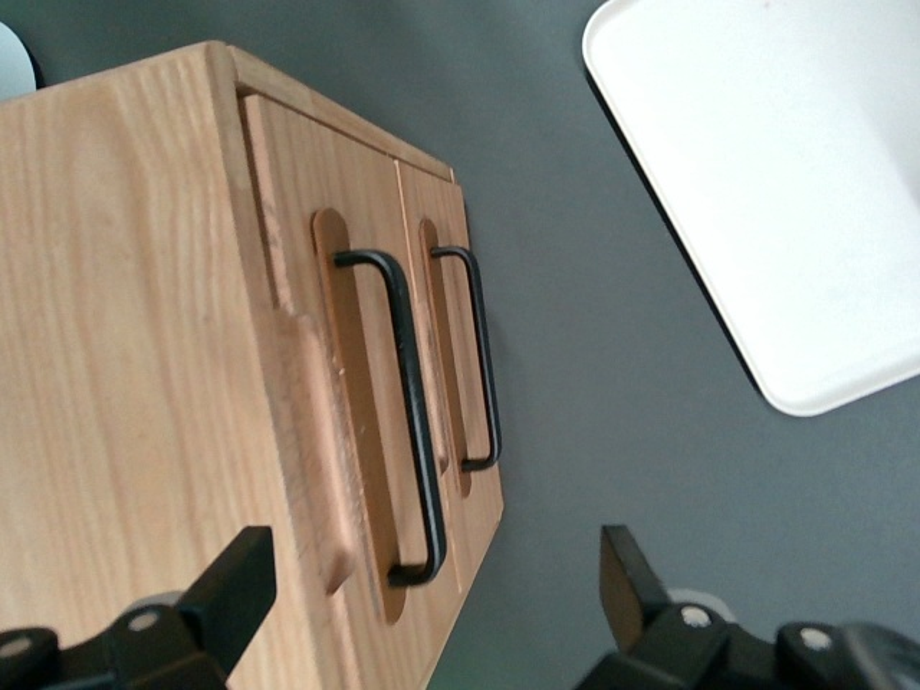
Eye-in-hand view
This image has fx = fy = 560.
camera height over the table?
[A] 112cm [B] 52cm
[B] 52cm

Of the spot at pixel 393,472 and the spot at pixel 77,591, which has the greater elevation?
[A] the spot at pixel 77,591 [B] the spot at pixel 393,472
[A] the spot at pixel 77,591

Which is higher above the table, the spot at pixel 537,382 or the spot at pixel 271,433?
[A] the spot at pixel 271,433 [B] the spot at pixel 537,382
[A] the spot at pixel 271,433

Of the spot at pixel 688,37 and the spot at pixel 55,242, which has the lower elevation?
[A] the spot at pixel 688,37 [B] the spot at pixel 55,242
[A] the spot at pixel 688,37

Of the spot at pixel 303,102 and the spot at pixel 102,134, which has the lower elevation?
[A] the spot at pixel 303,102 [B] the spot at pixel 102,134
[A] the spot at pixel 303,102

